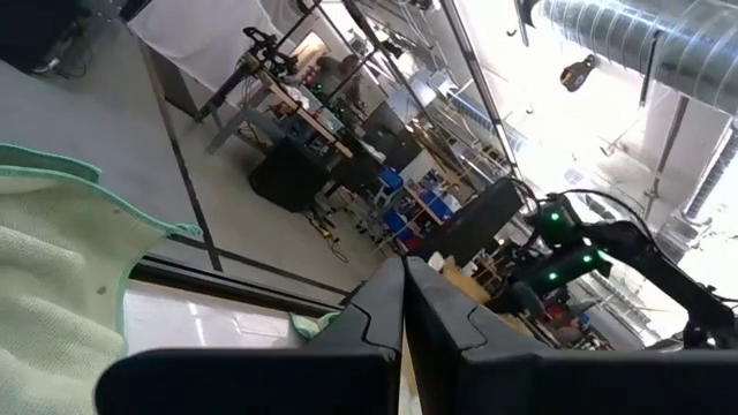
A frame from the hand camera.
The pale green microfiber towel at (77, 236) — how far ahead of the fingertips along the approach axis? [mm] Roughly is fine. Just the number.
162
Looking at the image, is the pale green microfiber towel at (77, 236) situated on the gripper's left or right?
left
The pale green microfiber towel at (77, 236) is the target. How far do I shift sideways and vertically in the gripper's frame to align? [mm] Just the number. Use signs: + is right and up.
[-236, -60]
